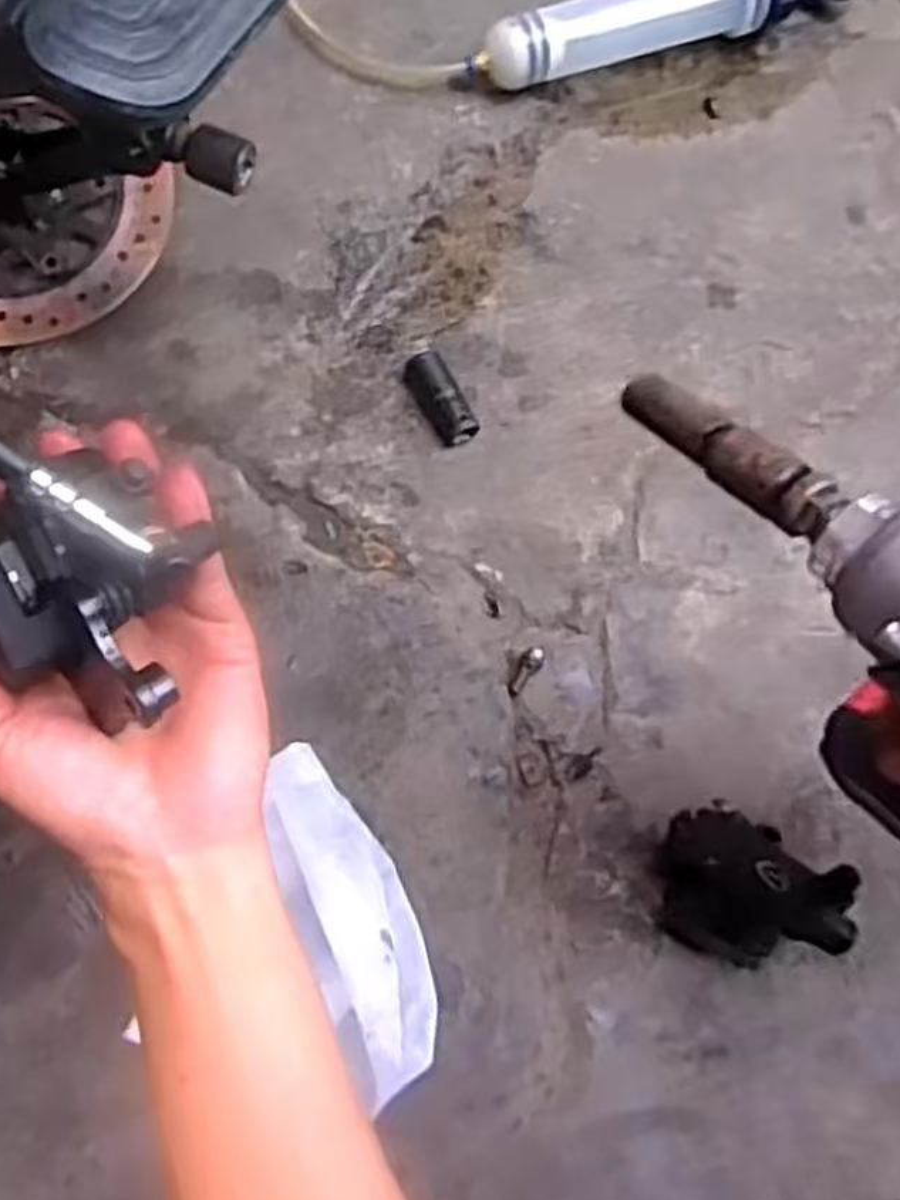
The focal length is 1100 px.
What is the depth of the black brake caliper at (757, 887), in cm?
58.8
